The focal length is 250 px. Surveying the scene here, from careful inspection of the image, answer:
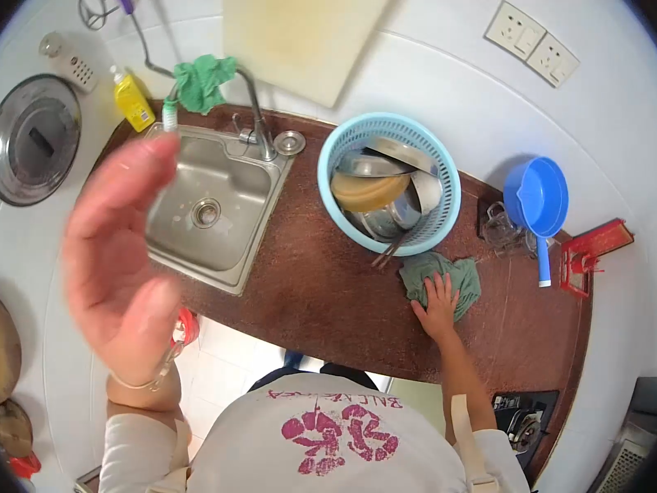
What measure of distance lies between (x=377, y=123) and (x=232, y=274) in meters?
0.471

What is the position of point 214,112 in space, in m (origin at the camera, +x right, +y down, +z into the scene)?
(-0.334, -0.396, 0.615)

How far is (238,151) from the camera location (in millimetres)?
632

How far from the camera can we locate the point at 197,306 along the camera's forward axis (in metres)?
0.518

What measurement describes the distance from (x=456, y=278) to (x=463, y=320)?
0.374 ft

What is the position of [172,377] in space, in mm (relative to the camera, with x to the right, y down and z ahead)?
(-184, 156, 229)

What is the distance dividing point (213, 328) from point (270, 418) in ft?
3.736

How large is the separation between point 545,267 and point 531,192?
0.192 metres

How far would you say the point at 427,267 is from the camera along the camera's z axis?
56.0cm

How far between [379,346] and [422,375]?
0.139 meters

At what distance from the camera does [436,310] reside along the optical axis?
511mm

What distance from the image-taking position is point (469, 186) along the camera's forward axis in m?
0.637

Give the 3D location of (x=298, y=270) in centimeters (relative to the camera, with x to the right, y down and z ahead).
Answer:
(-6.6, 5.4, 56.4)

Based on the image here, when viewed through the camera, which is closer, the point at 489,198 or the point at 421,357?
the point at 421,357

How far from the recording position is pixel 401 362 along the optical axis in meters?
0.525

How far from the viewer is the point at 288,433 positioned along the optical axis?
19.8 centimetres

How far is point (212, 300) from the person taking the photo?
0.533 meters

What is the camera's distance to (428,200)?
47.8 cm

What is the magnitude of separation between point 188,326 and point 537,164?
143.5cm
